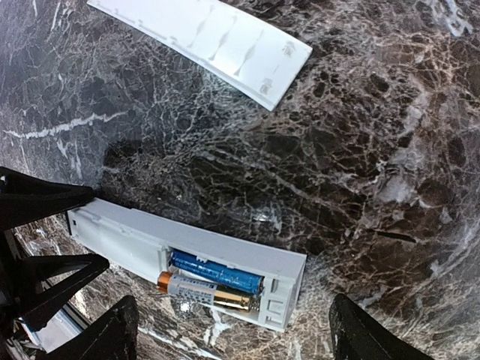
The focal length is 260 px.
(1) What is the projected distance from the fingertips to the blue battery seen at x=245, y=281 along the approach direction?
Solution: That'd be 0.8 cm.
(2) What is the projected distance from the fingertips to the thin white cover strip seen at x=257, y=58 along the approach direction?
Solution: That'd be 4.2 cm.
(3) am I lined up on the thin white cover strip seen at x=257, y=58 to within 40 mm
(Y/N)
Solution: N
